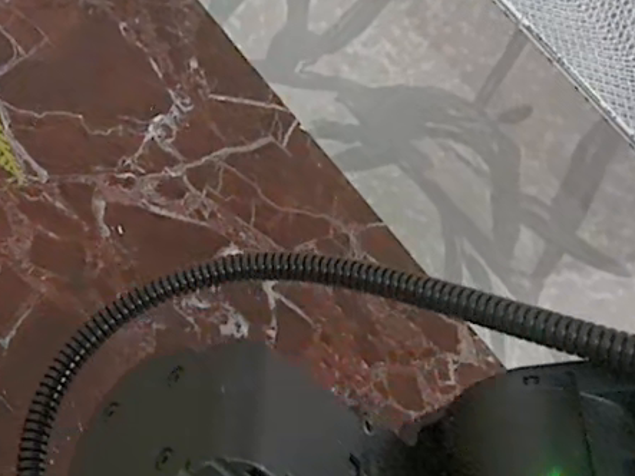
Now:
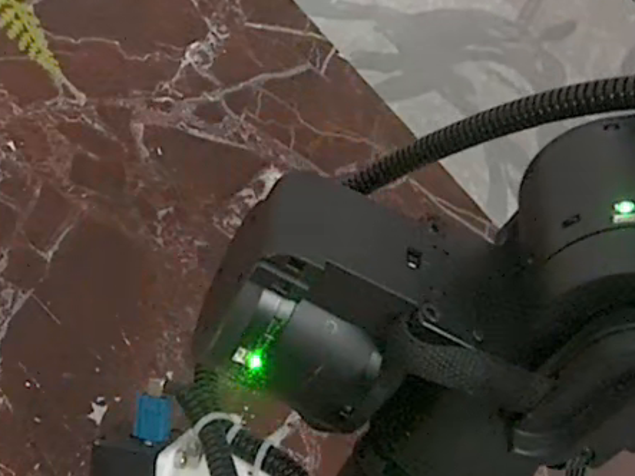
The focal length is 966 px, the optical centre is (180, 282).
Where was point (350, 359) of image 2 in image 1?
moved
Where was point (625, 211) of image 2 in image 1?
moved
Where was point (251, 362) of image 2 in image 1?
moved
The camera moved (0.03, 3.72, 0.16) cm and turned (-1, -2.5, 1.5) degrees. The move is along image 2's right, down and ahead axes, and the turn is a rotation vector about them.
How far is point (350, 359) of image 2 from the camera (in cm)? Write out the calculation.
Match in image 1: it moved, so can't triangulate
Estimated depth ~ 29.8 cm
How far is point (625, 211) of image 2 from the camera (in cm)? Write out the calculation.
Match in image 1: it moved, so can't triangulate
Estimated depth ~ 25.5 cm
